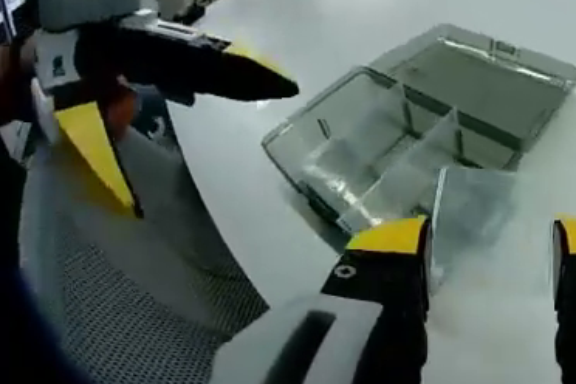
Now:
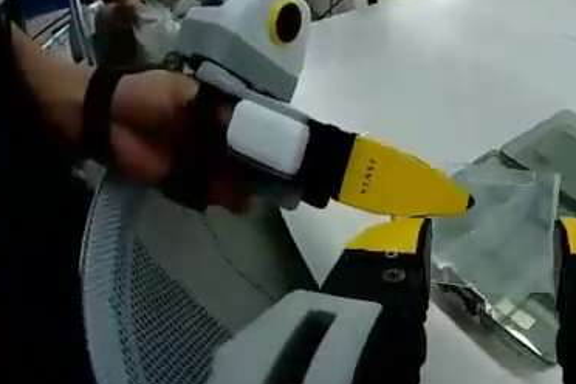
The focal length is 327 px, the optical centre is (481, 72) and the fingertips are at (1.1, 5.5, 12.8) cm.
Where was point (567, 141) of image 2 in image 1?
[446, 53]
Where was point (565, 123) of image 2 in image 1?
[443, 35]
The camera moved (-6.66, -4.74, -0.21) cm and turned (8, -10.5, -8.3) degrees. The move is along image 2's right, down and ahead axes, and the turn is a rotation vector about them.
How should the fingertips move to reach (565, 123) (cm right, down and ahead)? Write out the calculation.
Same point in image 1: (443, 35)
Lens distortion: small
With the camera's turn undone = (443, 35) rotated by (-8, 10.5, 8.3) degrees = (505, 80)
Parallax in x = 505 − 565 = -60 px
Pixels from centre = 505 − 481 = 24 px
Depth = (focal length × move right − pixels from centre × move ahead) ÷ parallax = (327 × (-6.66) − 24 × (-0.21)) ÷ (-60) = (-2177.82 − (-5.04)) ÷ (-60) = -2172.78 ÷ (-60) = 36.2 cm
Right of the camera ≈ 9.7 cm
Down from the camera ≈ 5.8 cm
From the fingertips = (right, down, depth) − fingertips = (9.7, 5.8, 36.2) − (1.1, 5.5, 12.8) = (8.6, 0.3, 23.4) cm
Between the fingers? no
